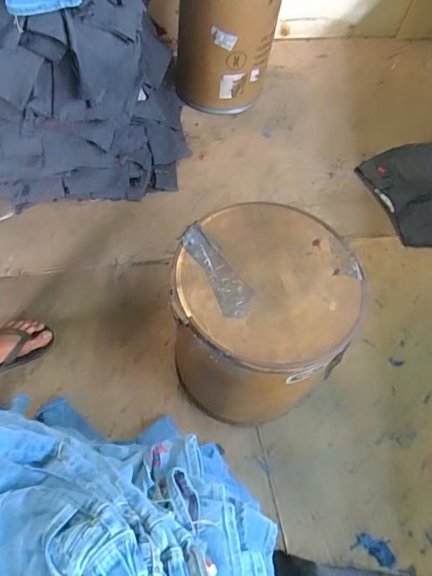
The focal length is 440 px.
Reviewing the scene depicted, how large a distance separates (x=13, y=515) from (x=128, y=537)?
6.06 inches

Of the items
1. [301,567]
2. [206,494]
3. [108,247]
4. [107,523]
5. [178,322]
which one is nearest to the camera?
[107,523]

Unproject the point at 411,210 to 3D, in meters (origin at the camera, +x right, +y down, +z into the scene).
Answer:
(0.635, -0.261, 1.435)

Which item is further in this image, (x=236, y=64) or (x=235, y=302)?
(x=236, y=64)

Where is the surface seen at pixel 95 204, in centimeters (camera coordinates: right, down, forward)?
(-37.2, -26.2, 132.3)

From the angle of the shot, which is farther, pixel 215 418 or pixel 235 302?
pixel 215 418

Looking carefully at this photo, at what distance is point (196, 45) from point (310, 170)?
0.563 meters

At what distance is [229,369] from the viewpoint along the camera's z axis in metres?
0.810

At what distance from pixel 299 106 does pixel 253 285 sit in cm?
111.6

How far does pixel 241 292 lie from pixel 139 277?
1.654ft

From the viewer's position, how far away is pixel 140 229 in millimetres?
1302

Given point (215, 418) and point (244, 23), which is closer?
point (215, 418)

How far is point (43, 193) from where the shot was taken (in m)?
1.237

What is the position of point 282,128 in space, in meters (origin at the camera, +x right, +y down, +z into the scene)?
(0.245, -0.600, 1.591)

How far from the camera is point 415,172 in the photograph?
1502mm

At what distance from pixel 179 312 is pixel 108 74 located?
0.565m

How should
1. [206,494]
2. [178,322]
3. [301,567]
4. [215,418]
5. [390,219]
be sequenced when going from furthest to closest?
1. [390,219]
2. [215,418]
3. [301,567]
4. [178,322]
5. [206,494]

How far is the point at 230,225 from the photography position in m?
0.871

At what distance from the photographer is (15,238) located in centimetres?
126.7

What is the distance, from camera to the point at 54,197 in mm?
1260

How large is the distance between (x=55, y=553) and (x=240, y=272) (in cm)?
49.8

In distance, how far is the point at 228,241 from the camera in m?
0.858

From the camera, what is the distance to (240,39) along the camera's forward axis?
1331 mm
